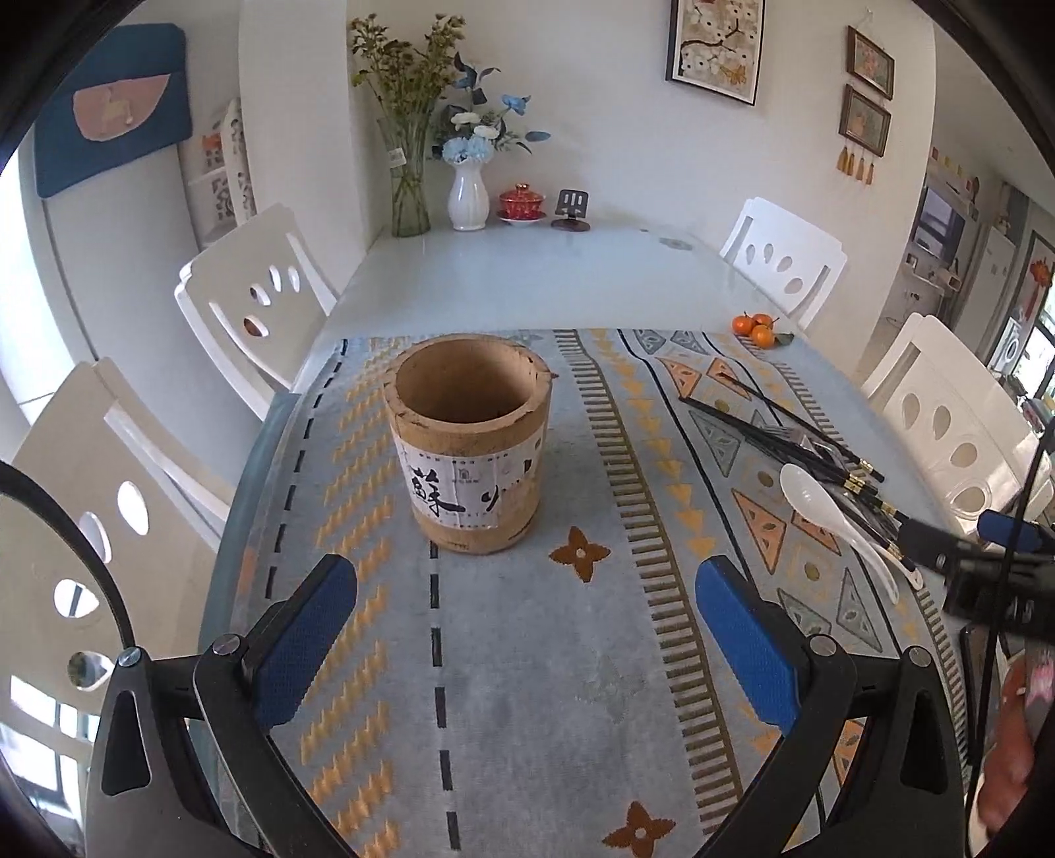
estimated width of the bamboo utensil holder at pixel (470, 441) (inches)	3.3
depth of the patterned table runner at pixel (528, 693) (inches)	8.2
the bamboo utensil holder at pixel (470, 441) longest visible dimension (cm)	14.4
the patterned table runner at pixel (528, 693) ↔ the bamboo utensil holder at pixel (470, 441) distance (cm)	15.3
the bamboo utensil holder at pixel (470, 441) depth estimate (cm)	19.8
